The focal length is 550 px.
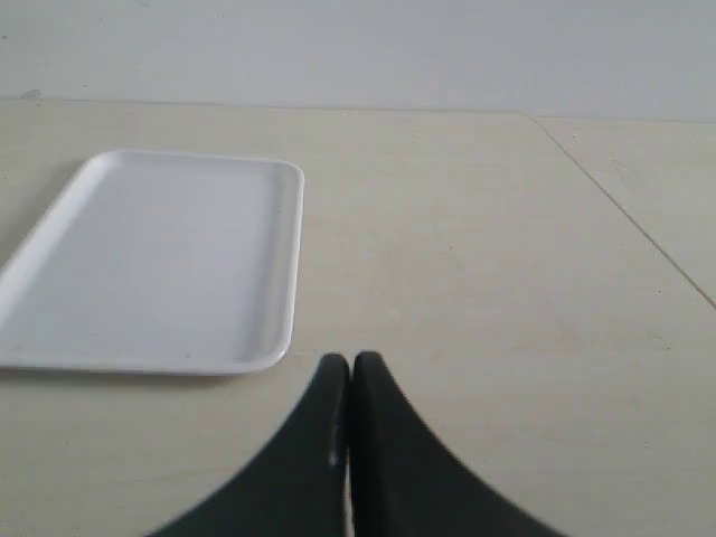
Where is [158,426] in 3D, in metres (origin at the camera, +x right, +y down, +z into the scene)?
(-0.107, 0.099, 0.302)

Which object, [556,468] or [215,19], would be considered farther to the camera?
[215,19]

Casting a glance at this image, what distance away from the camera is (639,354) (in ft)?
1.258

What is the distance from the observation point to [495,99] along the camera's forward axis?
69.8 cm

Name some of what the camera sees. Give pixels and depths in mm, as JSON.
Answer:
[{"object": "white tray", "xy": [157, 256], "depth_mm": 418}]

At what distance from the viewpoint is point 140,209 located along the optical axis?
46.5 cm

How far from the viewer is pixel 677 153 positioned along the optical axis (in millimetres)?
669

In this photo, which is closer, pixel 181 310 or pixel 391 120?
pixel 181 310

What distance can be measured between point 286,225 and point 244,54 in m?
0.258

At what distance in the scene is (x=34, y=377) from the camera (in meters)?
0.320

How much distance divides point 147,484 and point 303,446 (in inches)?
9.27

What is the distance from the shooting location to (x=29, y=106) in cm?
60.2

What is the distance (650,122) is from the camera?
2.461 ft

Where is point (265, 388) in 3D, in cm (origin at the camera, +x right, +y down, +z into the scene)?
(-5.4, 8.6, 32.9)

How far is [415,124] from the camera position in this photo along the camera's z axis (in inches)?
26.33

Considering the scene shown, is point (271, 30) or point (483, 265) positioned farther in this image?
point (271, 30)

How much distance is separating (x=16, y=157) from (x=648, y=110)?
743 mm

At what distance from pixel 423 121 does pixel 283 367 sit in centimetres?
42.7
